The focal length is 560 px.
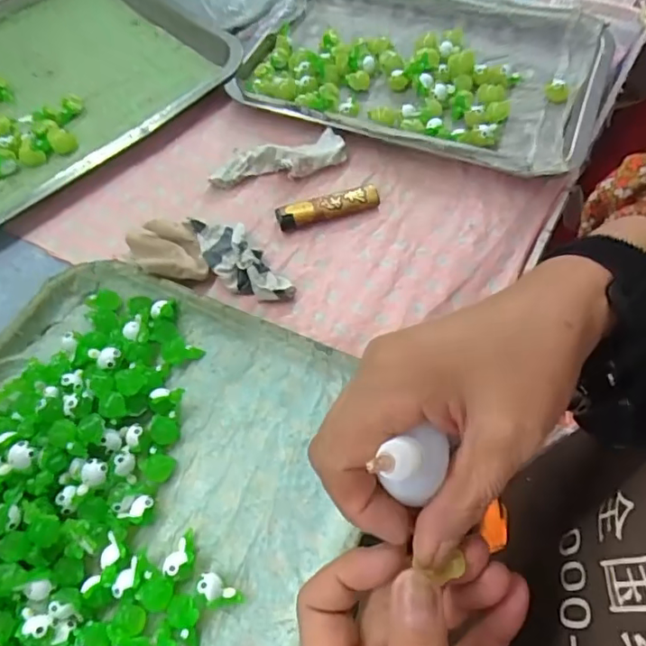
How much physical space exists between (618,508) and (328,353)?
0.176 metres

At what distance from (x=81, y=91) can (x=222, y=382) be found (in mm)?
333

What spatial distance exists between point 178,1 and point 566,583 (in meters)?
0.573

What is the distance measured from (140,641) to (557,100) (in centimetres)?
49.5

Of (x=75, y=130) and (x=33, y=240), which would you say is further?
(x=75, y=130)

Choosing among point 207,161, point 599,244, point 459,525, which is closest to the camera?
point 459,525

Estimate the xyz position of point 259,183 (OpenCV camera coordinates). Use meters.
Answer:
(-0.052, -0.113, 0.451)

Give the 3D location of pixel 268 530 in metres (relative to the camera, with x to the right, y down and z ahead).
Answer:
(-0.031, 0.116, 0.311)

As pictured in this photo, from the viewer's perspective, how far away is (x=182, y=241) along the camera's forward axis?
415mm

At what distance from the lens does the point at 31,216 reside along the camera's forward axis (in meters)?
0.431

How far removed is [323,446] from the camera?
217mm

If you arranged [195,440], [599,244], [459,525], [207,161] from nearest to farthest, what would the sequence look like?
[459,525] < [599,244] < [195,440] < [207,161]

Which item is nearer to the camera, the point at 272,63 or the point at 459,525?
the point at 459,525

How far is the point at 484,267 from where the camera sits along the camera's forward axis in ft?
1.339

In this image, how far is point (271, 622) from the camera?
0.287 metres

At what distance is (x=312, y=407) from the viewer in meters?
0.348

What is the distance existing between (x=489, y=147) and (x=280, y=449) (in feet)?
0.959

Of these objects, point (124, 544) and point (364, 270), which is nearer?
point (124, 544)

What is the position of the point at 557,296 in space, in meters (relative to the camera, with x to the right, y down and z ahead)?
(0.099, -0.011, 0.235)

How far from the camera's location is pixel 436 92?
1.565ft

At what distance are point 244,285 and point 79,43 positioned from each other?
12.83 inches

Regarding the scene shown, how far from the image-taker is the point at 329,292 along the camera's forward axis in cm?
39.9

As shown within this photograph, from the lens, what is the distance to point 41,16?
0.559m
